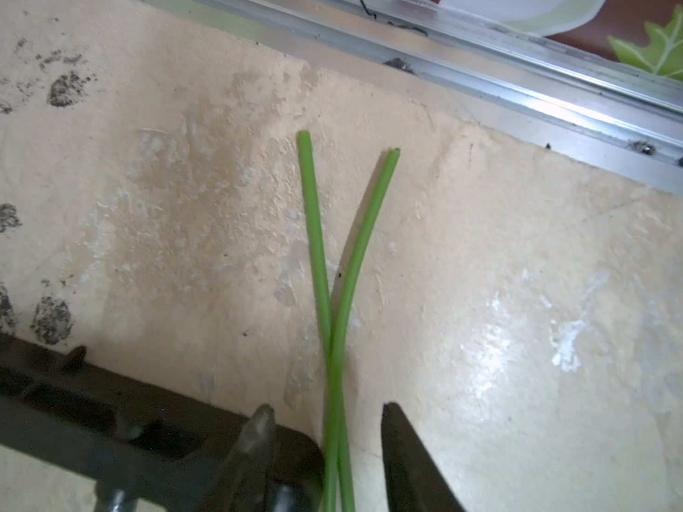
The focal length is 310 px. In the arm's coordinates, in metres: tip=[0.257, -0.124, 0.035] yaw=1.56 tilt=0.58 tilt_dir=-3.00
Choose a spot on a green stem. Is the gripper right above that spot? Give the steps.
Green stem: at (338, 328)
Going straight down, the gripper lands at: (334, 394)
Error right in the picture ≈ 0.002 m
Error up in the picture ≈ 0.023 m
Picture right, in the arm's axes = (cos(yaw), sin(yaw)) = (cos(1.56), sin(1.56)) = (0.011, 1.000)
Picture up, in the arm's axes = (-sin(yaw), cos(yaw)) = (-1.000, 0.011)
Move = error right · picture right + error up · picture up = 0.002 · (0.011, 1.000) + 0.023 · (-1.000, 0.011) = (-0.023, 0.002) m
Target = tip + move = (0.257, -0.124) + (-0.023, 0.002) = (0.234, -0.122) m
Distance to move = √((-0.023)² + 0.002²) = 0.023 m
Lined up (within 0.02 m)? 0.023 ≥ 0.02, so no
